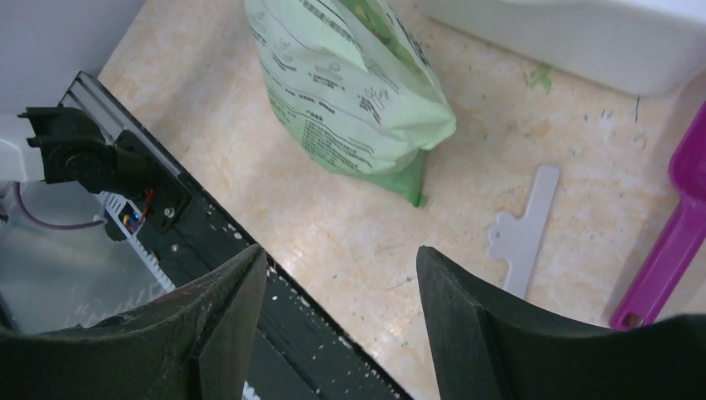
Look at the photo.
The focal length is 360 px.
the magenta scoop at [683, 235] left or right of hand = Right.
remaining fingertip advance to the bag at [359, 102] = 185 mm.
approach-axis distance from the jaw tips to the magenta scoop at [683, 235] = 65 mm.
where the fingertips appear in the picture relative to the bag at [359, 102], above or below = Below.
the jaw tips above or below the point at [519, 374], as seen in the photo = Above.
